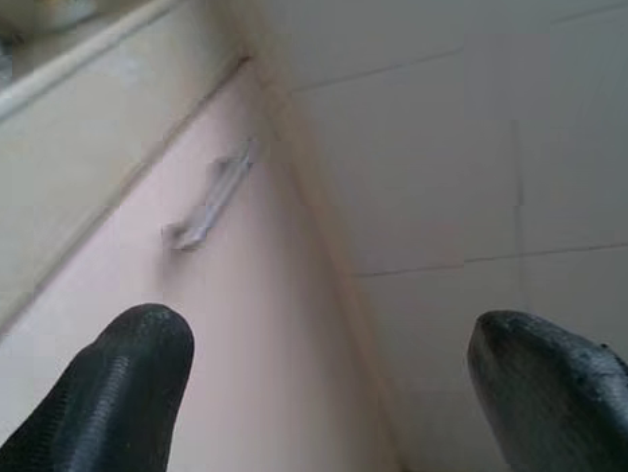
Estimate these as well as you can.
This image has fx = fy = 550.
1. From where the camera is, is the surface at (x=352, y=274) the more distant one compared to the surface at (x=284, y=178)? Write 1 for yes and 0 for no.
1
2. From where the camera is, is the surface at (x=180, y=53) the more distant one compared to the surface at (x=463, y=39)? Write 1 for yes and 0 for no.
0
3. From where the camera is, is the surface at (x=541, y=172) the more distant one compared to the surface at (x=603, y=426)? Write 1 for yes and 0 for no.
1
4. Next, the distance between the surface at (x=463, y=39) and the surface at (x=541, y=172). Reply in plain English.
16 cm or so.
